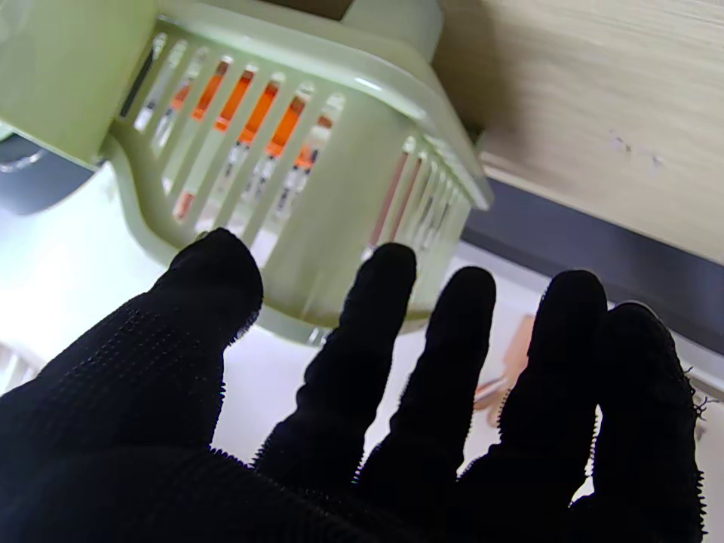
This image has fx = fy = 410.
### Taking depth into account, what's the distance between pixel <618, 173> and the basket near <338, 136>? [centimetres]
25.2 centimetres

### Estimate the distance from the camera to the basket near <338, 136>. [centimetres]
21.3 centimetres

### Give me the depth of pixel <618, 173>. [centimetres]
33.0 centimetres

